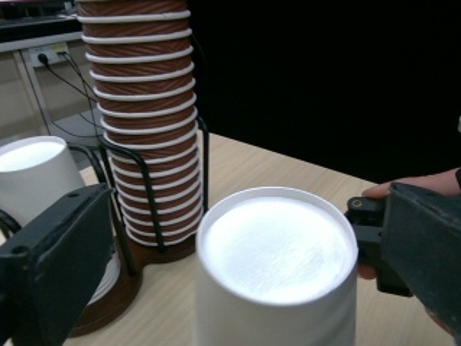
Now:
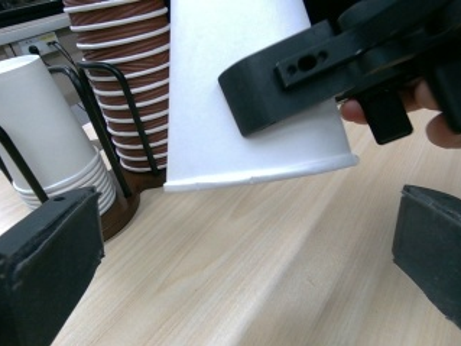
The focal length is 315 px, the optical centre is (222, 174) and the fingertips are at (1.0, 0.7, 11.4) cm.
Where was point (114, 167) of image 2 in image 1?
[119, 234]
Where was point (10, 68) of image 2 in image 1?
[37, 162]
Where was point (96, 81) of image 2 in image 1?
[115, 160]
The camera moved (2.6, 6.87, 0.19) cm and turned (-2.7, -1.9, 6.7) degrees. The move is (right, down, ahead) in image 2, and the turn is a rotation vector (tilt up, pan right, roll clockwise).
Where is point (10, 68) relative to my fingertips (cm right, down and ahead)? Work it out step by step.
In image 1: (37, 162)
Lens distortion: small
Corrected for the turn = (37, 162) rotated by (2.7, 1.9, -6.7) degrees = (50, 168)
Shift in y = 168 − 68 = 100 px
Pixels from centre = 168 − 174 = -6 px
Depth = (focal length × move down − pixels from centre × move ahead) ÷ shift = (315 × 6.87 − (-6) × 0.19) ÷ 100 = (2164.05 − (-1.14)) ÷ 100 = 2165.19 ÷ 100 = 21.7 cm
Right of the camera ≈ -14.8 cm
Down from the camera ≈ -7.3 cm
Offset = (right, down, depth) − fingertips = (-14.8, -7.3, 21.7) − (1.0, 0.7, 11.4) = (-15.8, -8.0, 10.3) cm
Between the fingers? no
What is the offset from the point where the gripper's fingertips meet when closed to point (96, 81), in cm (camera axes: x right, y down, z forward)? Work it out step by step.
In image 1: (115, 160)
Lens distortion: small
Corrected for the turn = (115, 160) rotated by (2.7, 1.9, -6.7) degrees = (125, 157)
Shift in y = 157 − 81 = 76 px
Pixels from centre = 157 − 174 = -17 px
Depth = (focal length × move down − pixels from centre × move ahead) ÷ shift = (315 × 6.87 − (-17) × 0.19) ÷ 76 = (2164.05 − (-3.23)) ÷ 76 = 2167.28 ÷ 76 = 28.5 cm
Right of the camera = (x − centre x) × depth ÷ focal length = (96 − 222) × 28.5 ÷ 315 = -11.4 cm
Down from the camera = (y − centre y) × depth ÷ focal length = (81 − 174) × 28.5 ÷ 315 = -8.4 cm
Offset = (right, down, depth) − fingertips = (-11.4, -8.4, 28.5) − (1.0, 0.7, 11.4) = (-12.4, -9.1, 17.1) cm
Between the fingers? no
